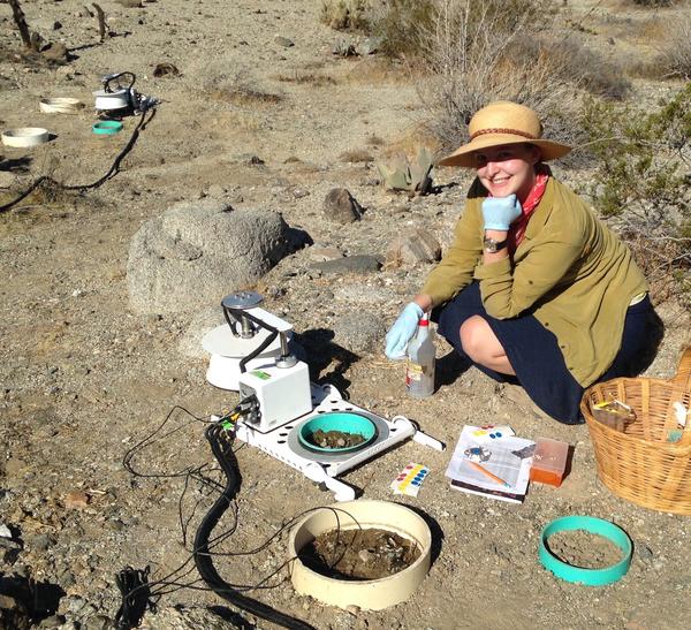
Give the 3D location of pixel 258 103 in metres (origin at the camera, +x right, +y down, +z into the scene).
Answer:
(-1.04, -2.53, 9.51)

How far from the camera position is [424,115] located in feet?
27.6

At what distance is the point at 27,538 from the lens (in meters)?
2.65

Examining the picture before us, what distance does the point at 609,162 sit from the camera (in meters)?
4.39

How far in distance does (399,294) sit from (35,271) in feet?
7.72

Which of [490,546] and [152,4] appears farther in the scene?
[152,4]

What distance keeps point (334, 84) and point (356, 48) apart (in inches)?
82.7

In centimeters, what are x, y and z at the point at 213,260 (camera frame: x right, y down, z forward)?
(-75, -31, 450)

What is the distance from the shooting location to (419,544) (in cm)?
254

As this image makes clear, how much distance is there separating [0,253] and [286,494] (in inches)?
132

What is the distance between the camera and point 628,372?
3.18m

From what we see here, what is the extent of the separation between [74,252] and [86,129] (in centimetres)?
367

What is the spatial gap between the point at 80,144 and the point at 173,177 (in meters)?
1.53

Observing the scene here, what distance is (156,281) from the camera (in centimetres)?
437

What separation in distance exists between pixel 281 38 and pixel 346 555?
12025mm

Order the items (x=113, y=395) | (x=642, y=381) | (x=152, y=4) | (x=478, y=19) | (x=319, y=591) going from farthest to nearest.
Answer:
(x=152, y=4), (x=478, y=19), (x=113, y=395), (x=642, y=381), (x=319, y=591)

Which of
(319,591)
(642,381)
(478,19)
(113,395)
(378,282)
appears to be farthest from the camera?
(478,19)

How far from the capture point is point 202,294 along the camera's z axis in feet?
14.5

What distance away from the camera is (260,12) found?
15328 mm

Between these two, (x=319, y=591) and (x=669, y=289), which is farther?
(x=669, y=289)

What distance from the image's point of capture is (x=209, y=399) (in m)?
3.52

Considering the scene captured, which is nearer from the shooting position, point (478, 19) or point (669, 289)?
point (669, 289)

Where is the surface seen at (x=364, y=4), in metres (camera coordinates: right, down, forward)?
(0.34, -5.61, 14.34)
